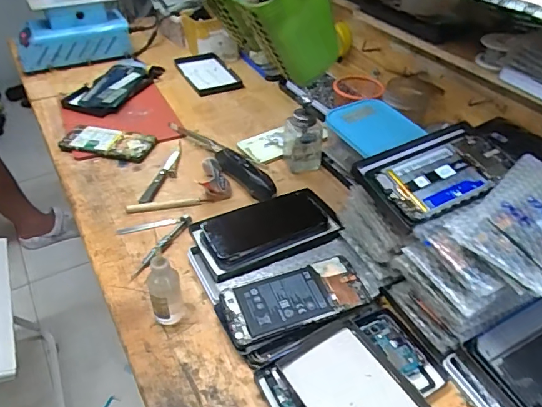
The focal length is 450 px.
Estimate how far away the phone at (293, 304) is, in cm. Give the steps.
Edges: (223, 326), (356, 273)
Actual size across the view ≈ 16.6 cm
Apparent size = sqrt((356 - 223)^2 + (326 - 273)^2) = 143 px
Distance = focal length * actual size / apparent size = 450 * 16.6 / 143 = 52.2 cm
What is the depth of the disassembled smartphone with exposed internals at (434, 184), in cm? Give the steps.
Edges: (374, 202), (494, 141)
Actual size across the view ≈ 15.1 cm
Apparent size = sqrt((494 - 374)^2 + (202 - 141)^2) = 135 px
Distance = focal length * actual size / apparent size = 450 * 15.1 / 135 = 50.3 cm
